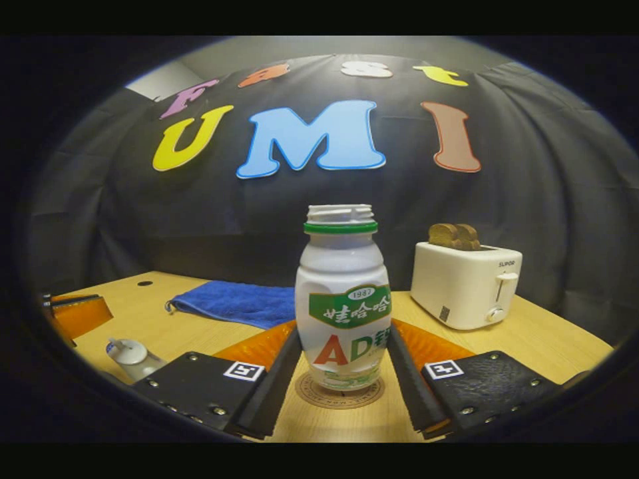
Q1. The white toaster stays where it is. Does the coaster at (339, 394) need to be moved left or right to reach it?
A1. Right

Q2. In the photo, is the bottle right or left of the white toaster?
A2. Left

Q3. Direction in the image for moving the coaster at (339, 394) to the bottle? Answer up or down.
A3. Up

Q4. Tell me whether the coaster at (339, 394) needs to go down or up in the image to reach the white toaster.
A4. Up

Q5. Is the width of the bottle over 3 centimeters?
A5. Yes

Q6. Would a robot that picked up the white toaster and carried it to the coaster at (339, 394) need to move it farther from the camera or closer to the camera?
A6. Closer

Q7. Does sliding the coaster at (339, 394) across to the bottle bring it closer to the camera or take it farther from the camera?
A7. Closer

